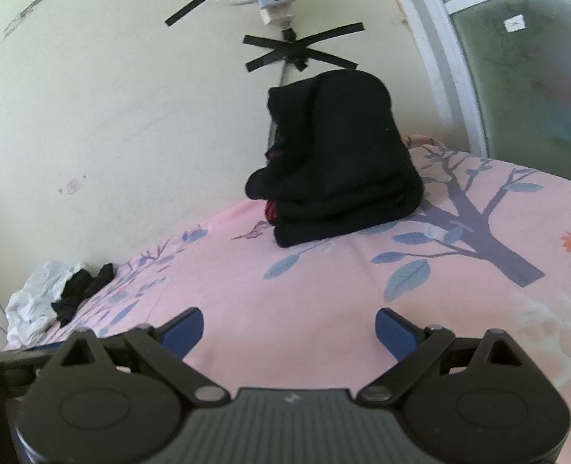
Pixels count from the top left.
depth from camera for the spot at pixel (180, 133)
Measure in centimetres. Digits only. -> 44.8
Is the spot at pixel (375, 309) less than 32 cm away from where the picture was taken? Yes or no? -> yes
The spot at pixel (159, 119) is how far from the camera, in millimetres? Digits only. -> 435
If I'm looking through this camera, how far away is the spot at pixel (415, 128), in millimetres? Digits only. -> 479
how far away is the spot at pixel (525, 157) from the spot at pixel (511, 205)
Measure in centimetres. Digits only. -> 27.2
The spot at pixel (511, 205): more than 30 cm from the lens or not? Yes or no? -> no
